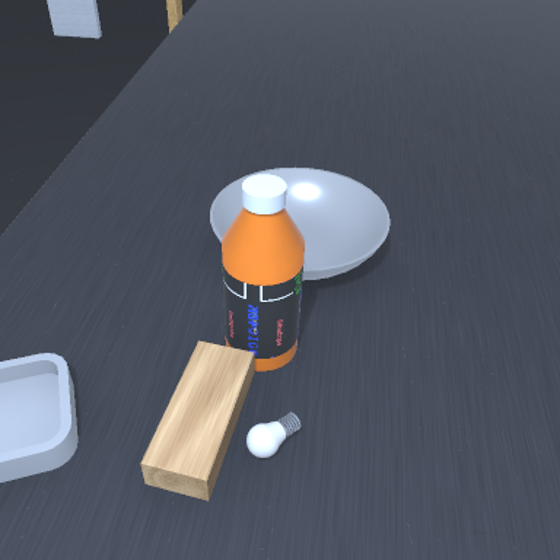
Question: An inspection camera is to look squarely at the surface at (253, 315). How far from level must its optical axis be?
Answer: 0°.

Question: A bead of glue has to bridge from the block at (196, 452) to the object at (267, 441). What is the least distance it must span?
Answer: 1.3 centimeters.

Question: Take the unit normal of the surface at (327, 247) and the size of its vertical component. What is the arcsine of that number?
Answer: 89°.

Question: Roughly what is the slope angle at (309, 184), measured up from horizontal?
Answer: 56°.

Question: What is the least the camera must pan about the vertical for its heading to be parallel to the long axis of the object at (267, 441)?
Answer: 51°.

